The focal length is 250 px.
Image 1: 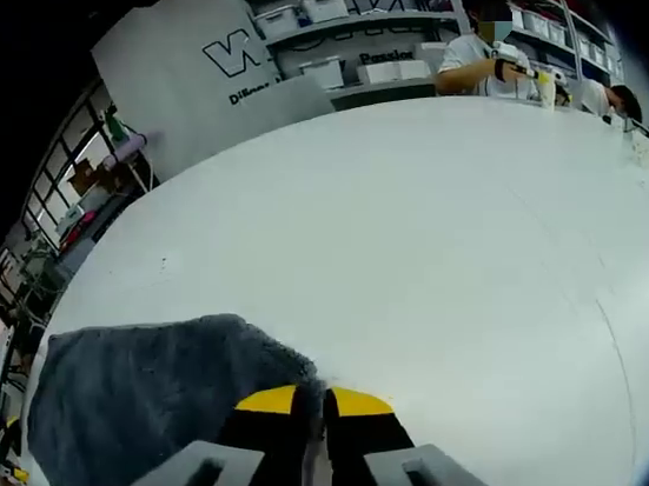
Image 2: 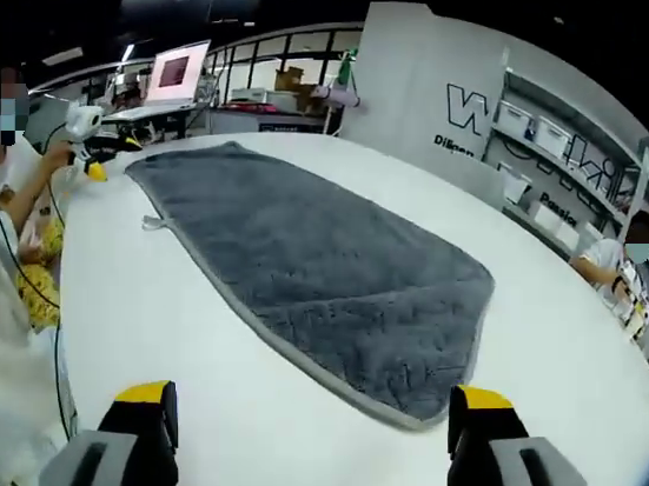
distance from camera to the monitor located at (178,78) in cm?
62.2 cm

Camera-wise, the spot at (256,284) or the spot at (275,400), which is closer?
the spot at (275,400)

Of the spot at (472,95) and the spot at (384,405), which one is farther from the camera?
the spot at (472,95)

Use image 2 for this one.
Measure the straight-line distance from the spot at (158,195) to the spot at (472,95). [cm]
273.3 cm

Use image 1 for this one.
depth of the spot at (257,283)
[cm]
22.4 cm

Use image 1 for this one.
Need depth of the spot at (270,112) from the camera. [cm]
117.0 cm

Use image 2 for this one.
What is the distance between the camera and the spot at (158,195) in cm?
33.1 cm

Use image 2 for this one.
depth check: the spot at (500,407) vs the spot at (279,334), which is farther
the spot at (279,334)

